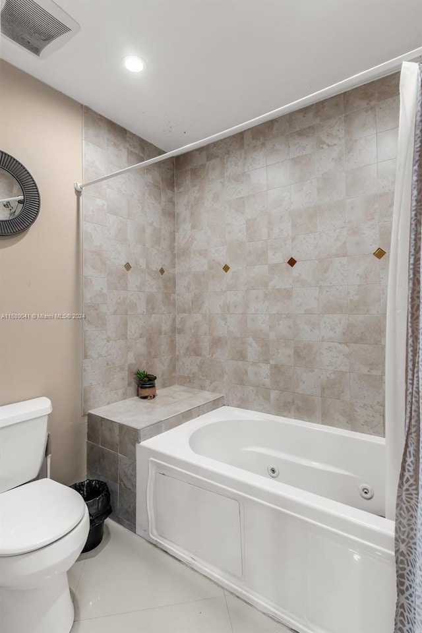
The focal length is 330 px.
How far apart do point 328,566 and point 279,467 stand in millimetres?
906

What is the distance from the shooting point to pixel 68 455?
2.06 m

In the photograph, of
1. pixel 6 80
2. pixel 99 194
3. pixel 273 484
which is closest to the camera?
pixel 273 484

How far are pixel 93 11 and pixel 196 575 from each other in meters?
2.69

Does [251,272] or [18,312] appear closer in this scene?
[18,312]

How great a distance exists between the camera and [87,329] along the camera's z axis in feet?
7.13

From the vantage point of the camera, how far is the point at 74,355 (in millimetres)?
2109

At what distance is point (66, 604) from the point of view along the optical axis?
133 cm

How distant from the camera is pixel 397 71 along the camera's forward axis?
1813 mm

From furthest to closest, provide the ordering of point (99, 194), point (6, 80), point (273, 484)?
1. point (99, 194)
2. point (6, 80)
3. point (273, 484)

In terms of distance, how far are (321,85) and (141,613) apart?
2904mm

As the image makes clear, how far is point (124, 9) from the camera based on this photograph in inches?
57.8

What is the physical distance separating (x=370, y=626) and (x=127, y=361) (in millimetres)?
1902

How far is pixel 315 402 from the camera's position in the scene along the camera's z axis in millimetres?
2139

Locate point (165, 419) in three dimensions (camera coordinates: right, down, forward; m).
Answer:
(-0.28, 0.63, 2.01)

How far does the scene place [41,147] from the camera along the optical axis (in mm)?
1925

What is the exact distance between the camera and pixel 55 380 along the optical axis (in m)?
2.00

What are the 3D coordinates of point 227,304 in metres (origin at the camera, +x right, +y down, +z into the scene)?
(0.12, -0.09, 2.53)

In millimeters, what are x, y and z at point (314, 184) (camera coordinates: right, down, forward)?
(670, -855, 2135)

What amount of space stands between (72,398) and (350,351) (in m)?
1.77

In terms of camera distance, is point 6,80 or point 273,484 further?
point 6,80

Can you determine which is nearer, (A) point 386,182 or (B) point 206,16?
(B) point 206,16

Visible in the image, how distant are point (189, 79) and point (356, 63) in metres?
0.93
